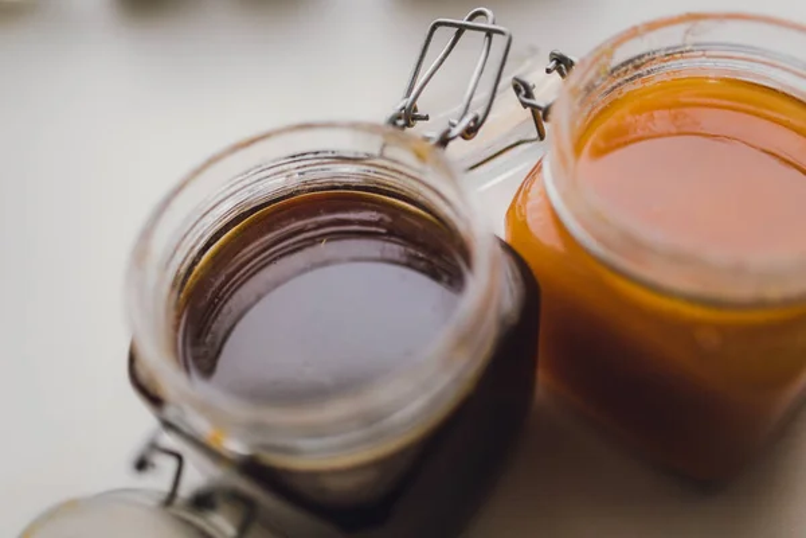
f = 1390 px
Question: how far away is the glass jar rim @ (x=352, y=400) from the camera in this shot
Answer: 29.4 cm

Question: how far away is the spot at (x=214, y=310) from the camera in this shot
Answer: 34.3 cm

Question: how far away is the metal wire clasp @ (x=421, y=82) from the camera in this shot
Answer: 38.3 cm

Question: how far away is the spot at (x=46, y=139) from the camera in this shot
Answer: 46.1 cm

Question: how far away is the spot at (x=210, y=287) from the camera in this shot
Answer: 34.6 cm

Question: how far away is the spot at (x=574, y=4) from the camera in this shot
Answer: 47.0 cm

